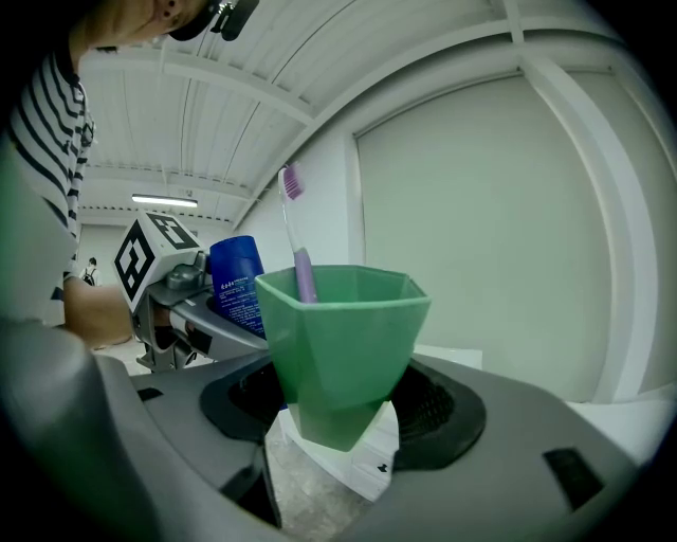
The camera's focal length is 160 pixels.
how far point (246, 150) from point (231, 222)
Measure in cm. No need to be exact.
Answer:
About 292 cm.
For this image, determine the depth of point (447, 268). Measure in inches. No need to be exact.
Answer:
About 31 in.
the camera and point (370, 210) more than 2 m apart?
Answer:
no
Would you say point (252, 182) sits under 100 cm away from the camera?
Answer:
no
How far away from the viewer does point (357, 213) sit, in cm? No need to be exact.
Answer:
The camera is 119 cm from point (357, 213).
